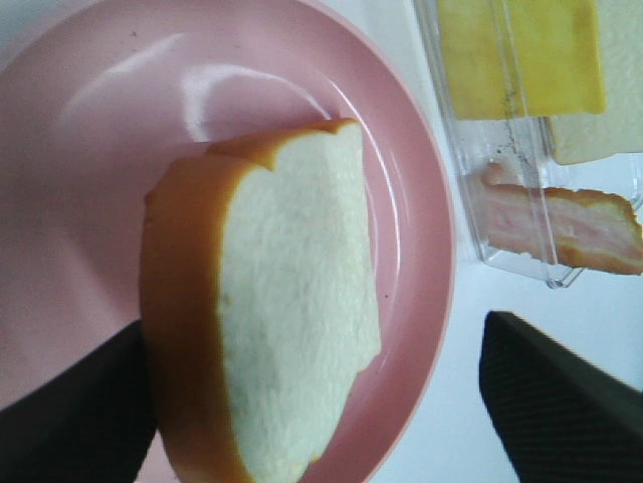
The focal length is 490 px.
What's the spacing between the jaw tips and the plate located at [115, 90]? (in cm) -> 11.0 cm.
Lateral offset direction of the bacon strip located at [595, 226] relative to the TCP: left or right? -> Right.
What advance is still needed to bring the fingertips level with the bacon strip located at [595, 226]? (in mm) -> 117 mm.
